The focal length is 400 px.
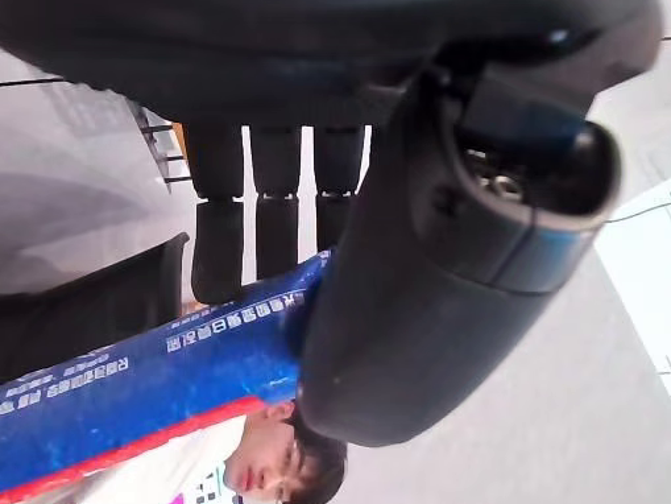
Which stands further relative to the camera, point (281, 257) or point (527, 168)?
point (281, 257)

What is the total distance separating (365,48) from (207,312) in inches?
4.09

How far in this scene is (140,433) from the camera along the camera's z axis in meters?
0.116

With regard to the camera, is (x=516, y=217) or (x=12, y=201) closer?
(x=516, y=217)

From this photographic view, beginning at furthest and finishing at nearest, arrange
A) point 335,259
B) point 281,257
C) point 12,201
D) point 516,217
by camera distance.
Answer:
1. point 12,201
2. point 281,257
3. point 335,259
4. point 516,217

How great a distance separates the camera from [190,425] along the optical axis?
0.118 meters

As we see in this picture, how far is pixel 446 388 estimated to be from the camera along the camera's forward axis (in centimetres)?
6.9

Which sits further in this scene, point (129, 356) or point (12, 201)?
point (12, 201)

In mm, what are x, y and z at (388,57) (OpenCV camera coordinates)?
(7, -25, 50)

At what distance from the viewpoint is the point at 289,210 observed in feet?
0.494

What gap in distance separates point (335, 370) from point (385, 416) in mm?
13

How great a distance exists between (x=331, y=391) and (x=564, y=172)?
57mm

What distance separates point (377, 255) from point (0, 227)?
3.133ft

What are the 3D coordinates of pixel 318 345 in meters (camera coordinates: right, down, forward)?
(-0.004, 0.019, 0.081)

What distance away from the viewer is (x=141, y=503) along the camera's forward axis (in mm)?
661

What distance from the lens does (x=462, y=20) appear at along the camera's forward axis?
4.4 centimetres

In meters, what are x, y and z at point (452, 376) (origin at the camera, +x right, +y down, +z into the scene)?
(0.019, 0.020, 0.066)

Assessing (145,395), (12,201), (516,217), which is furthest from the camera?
(12,201)

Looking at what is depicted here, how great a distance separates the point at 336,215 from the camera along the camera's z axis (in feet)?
0.477

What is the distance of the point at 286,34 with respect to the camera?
0.045m

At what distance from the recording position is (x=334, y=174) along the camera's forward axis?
141mm

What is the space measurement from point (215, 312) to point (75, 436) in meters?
0.051

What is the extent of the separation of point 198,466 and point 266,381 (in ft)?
2.395
